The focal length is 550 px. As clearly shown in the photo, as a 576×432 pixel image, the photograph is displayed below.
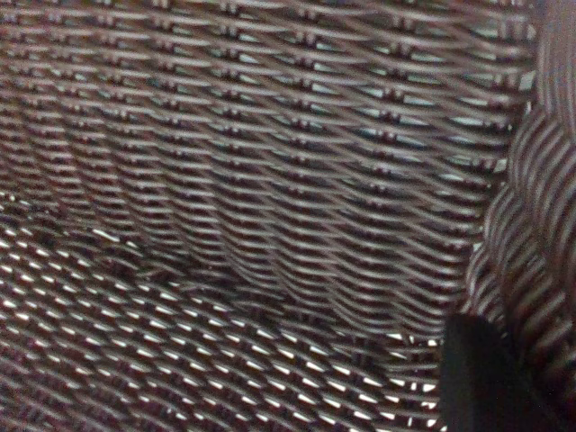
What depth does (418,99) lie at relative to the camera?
15.7 cm

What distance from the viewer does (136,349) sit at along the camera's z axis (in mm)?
214

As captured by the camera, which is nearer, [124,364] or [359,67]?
[359,67]

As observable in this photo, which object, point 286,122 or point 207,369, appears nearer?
point 286,122

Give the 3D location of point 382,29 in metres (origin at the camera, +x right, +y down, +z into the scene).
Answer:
(0.027, -0.053, 0.153)

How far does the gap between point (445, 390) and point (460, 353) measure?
0.02 meters

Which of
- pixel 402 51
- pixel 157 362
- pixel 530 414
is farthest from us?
pixel 157 362

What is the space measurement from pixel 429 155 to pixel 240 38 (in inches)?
2.66

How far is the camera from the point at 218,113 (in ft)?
0.60

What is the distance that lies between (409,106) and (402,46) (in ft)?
0.06

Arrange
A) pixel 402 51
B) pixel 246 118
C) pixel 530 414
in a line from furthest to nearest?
pixel 246 118, pixel 402 51, pixel 530 414

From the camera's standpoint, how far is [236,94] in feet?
0.59

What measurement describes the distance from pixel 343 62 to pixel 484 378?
0.324ft

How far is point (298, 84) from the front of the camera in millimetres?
169

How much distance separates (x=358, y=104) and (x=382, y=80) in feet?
0.03

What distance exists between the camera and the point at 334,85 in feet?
0.54

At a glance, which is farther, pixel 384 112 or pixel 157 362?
pixel 157 362

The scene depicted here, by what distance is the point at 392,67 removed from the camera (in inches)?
6.13

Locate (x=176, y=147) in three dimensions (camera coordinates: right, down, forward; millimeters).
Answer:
(-38, -26, 197)

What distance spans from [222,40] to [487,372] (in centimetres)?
12.4

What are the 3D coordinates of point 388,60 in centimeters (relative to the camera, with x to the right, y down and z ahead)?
(3.0, -4.5, 15.5)

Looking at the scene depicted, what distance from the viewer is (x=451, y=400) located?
0.374 ft

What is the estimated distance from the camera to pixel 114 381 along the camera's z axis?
20.9 centimetres
